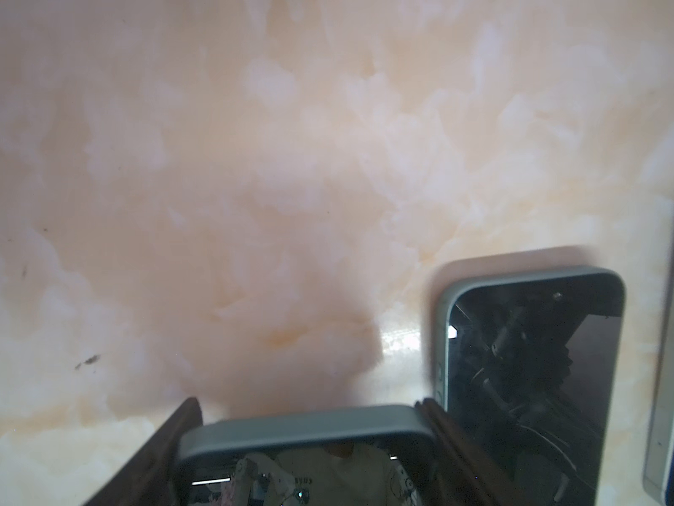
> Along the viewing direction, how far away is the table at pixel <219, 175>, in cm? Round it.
Approx. 9 cm
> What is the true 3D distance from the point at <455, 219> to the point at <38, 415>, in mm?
Approx. 173 mm
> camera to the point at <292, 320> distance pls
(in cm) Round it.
Approx. 11 cm
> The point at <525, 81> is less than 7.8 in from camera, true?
Yes
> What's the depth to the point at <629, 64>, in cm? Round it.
Approx. 12 cm
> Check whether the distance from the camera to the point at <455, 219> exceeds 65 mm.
Yes
